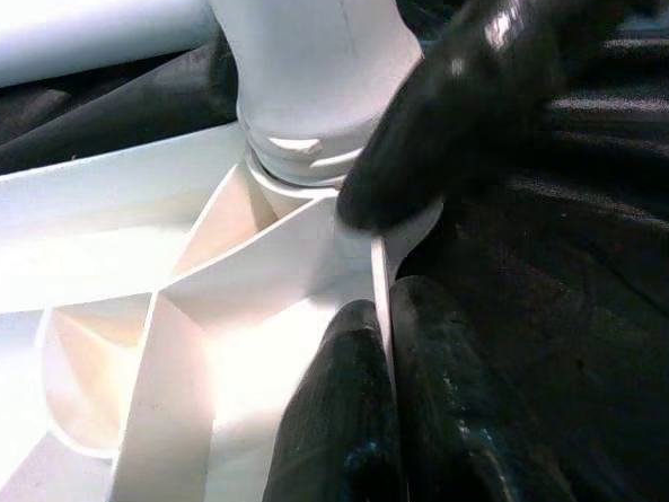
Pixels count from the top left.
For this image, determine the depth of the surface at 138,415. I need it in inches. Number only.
4.0
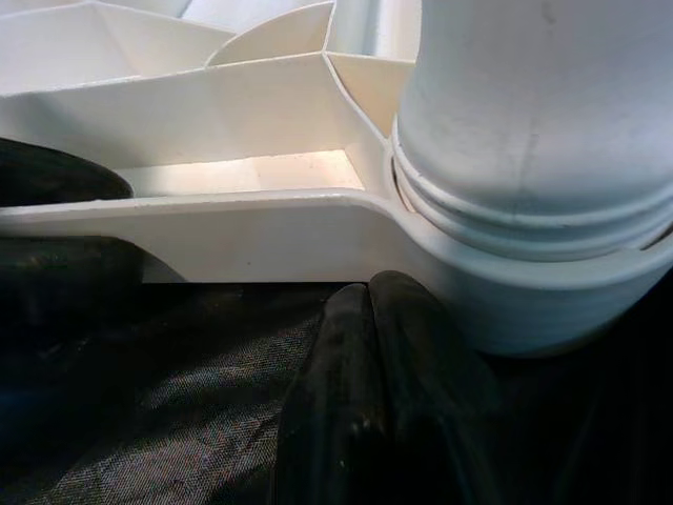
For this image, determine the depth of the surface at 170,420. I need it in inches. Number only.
3.8
